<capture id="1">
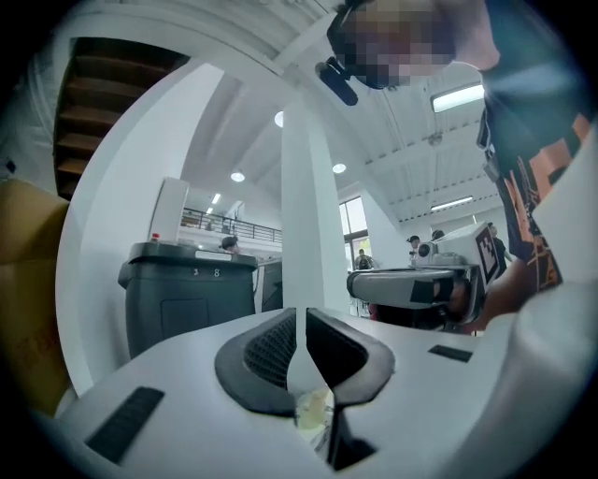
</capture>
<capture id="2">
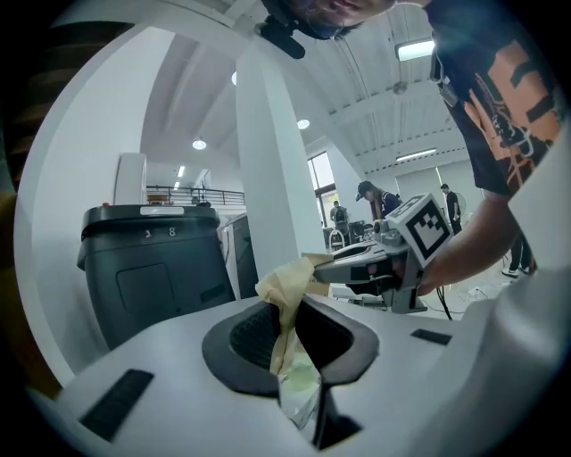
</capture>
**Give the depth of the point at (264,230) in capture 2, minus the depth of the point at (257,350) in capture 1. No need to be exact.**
460 mm

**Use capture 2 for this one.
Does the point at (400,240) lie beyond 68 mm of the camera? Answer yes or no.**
Yes

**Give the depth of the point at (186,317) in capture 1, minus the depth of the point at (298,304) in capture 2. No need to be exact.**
269 mm

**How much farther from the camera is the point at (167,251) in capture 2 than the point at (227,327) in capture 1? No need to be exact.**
278 mm

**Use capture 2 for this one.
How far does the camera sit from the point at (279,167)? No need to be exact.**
~447 mm

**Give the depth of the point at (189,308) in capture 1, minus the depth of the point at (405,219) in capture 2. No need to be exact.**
249 mm

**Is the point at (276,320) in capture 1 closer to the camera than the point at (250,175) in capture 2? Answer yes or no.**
Yes

